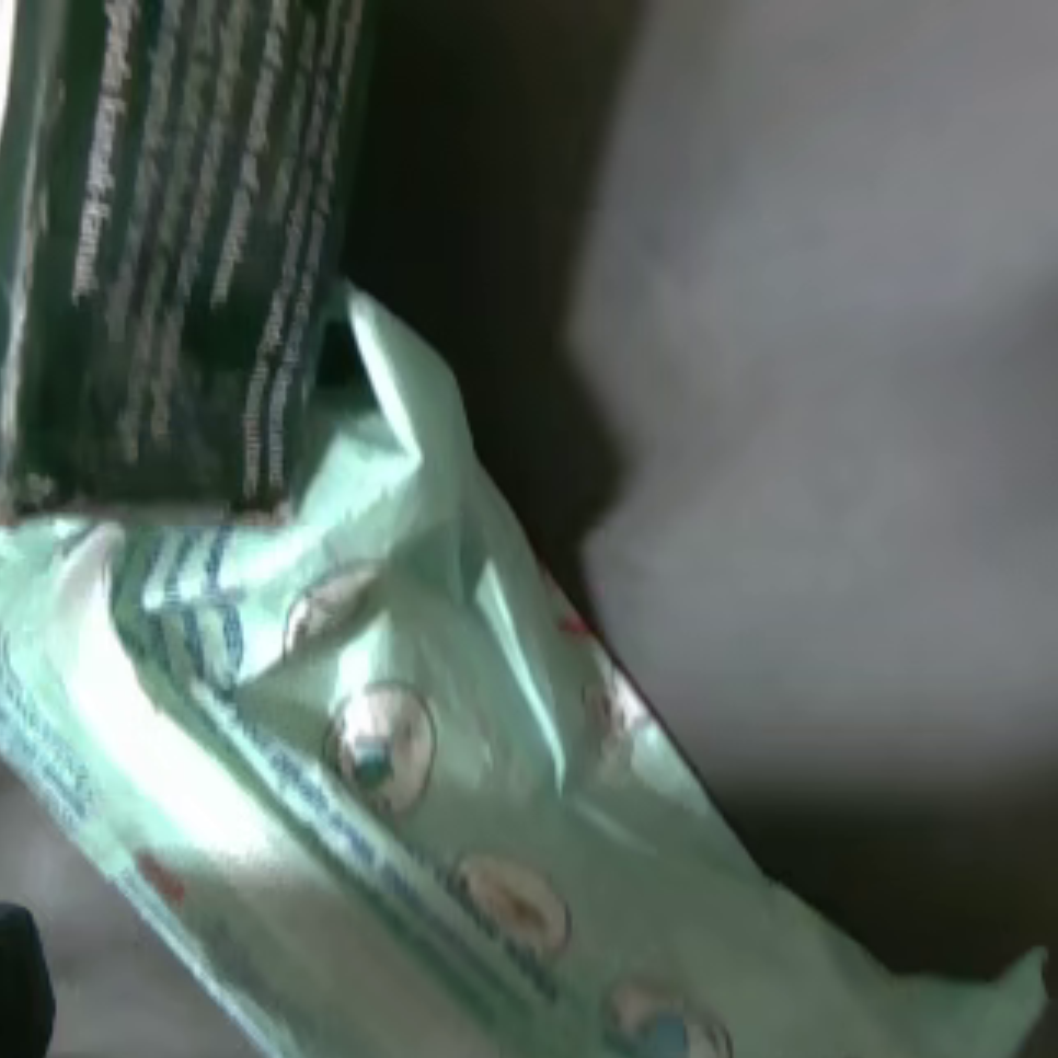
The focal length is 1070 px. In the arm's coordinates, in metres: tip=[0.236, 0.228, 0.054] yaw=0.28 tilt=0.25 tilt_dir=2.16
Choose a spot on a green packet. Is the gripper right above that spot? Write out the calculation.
Green packet: at (307, 708)
Spot straight below the gripper: (552, 947)
Offset right in the picture ≈ -0.023 m
Offset up in the picture ≈ 0.022 m
Picture right, in the arm's axes = (cos(yaw), sin(yaw)) = (cos(0.28), sin(0.28)) = (0.961, 0.276)
Picture up, in the arm's axes = (-sin(yaw), cos(yaw)) = (-0.276, 0.961)
Move = offset right · picture right + offset up · picture up = -0.023 · (0.961, 0.276) + 0.022 · (-0.276, 0.961) = (-0.028, 0.015) m
New position = tip + move = (0.236, 0.228) + (-0.028, 0.015) = (0.208, 0.243) m
Distance to move = √((-0.028)² + 0.015²) = 0.032 m
Lined up (within 0.02 m)? 0.032 ≥ 0.02, so no
